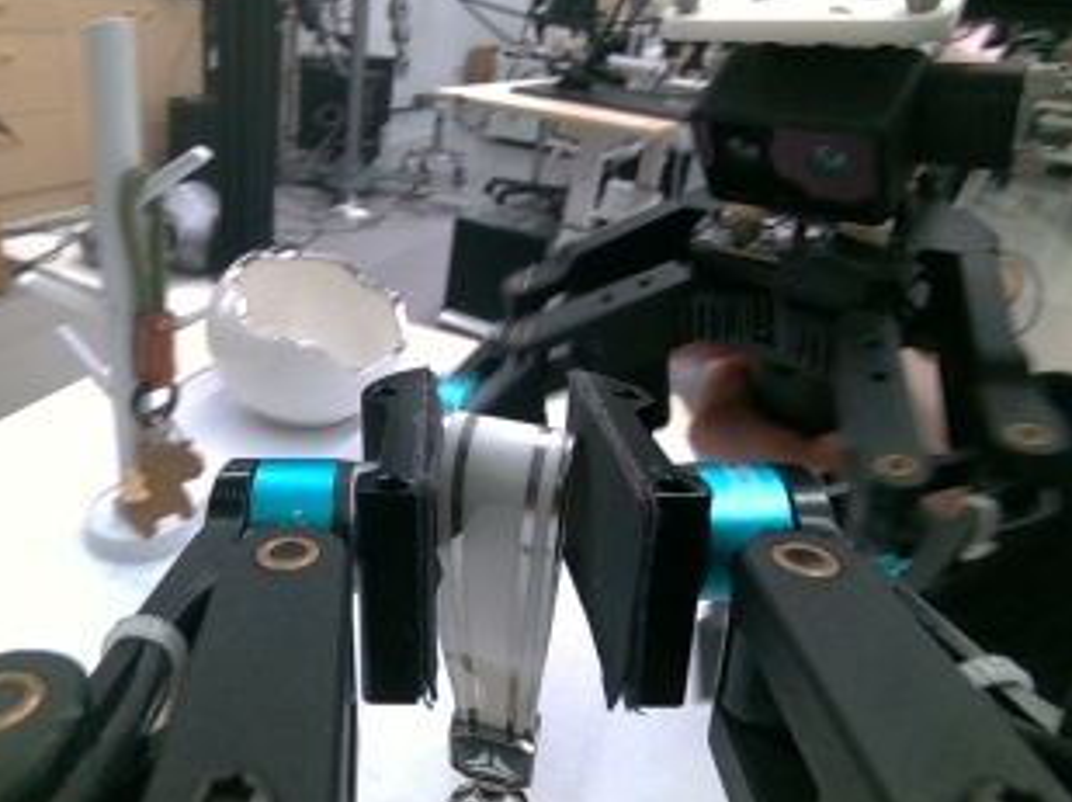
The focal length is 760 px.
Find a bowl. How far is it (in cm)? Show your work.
Pixel: (307, 321)
Edge pixels: (209, 340), (404, 340)
Size in the image = 404 - 209 = 195 px
Actual size ≈ 13.1 cm
Distance = focal length × actual size / size in the image = 760 × 13.1 / 195 = 51.1 cm
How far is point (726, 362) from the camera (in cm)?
21.7
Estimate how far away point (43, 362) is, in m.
1.858
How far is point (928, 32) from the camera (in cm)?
14.6
